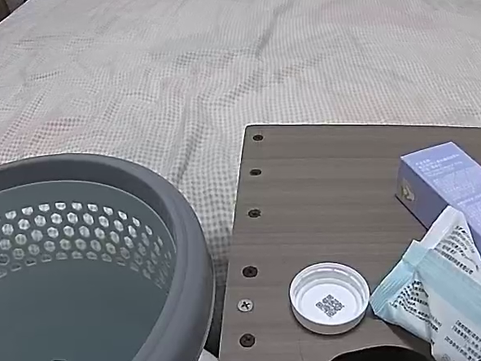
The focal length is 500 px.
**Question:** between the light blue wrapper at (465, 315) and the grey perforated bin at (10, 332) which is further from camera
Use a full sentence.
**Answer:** Ranking the light blue wrapper at (465, 315) and the grey perforated bin at (10, 332) by depth, the farther comes out as the grey perforated bin.

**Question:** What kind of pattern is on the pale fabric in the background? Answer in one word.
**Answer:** Checked

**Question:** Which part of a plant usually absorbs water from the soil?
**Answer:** The roots usually absorb water from the soil.

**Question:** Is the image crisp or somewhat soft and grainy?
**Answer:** The image is somewhat soft and grainy.

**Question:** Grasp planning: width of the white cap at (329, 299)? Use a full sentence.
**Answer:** The white cap at (329, 299) has a width of 4.2 centimeters.

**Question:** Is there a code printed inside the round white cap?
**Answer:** Yes, a square code.

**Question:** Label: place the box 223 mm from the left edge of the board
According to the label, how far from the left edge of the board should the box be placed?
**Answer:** The box should be placed 223 mm from the left edge of the board.

